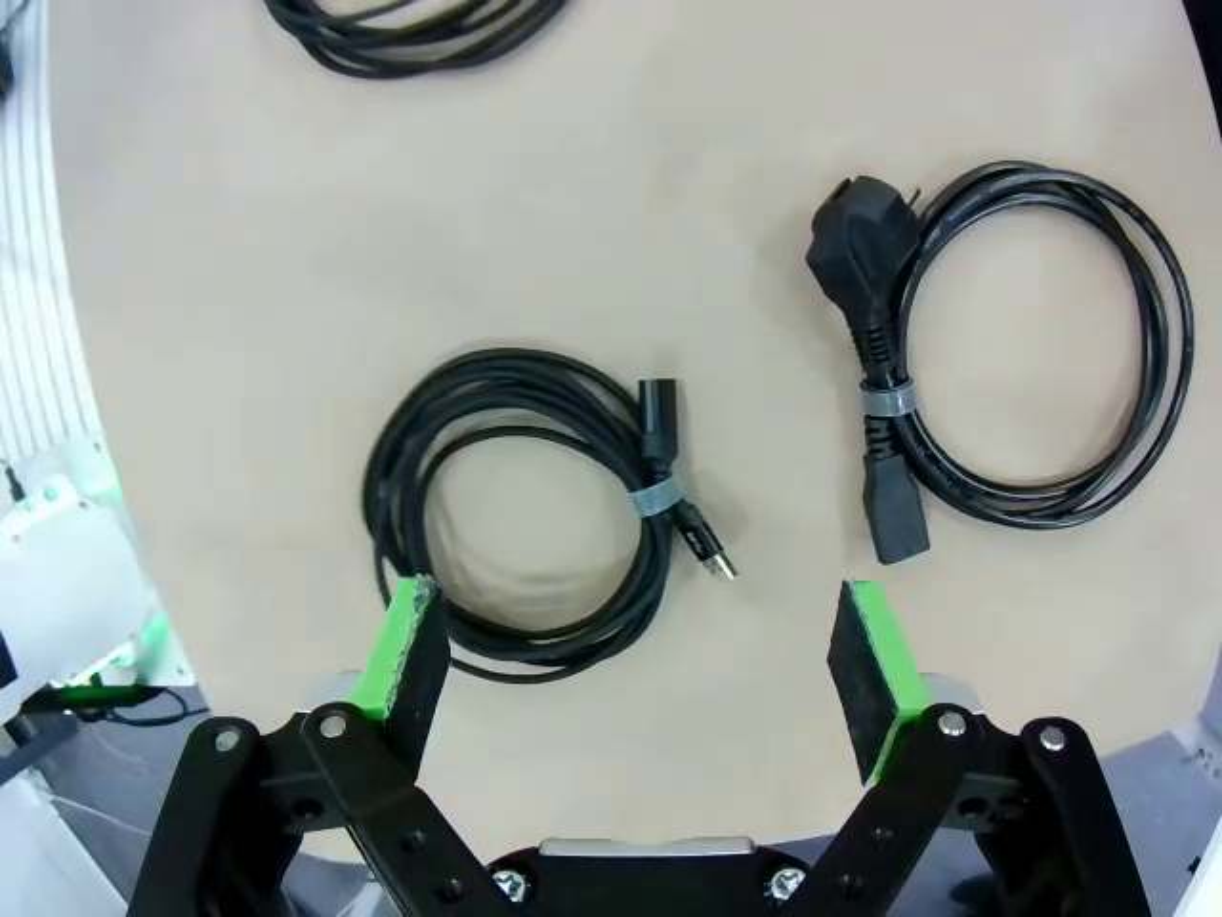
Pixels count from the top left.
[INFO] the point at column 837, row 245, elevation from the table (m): 0.034
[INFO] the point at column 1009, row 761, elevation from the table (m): 0.191
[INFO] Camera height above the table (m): 0.268
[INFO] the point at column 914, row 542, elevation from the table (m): 0.017
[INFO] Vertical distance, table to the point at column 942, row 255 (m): 0.000
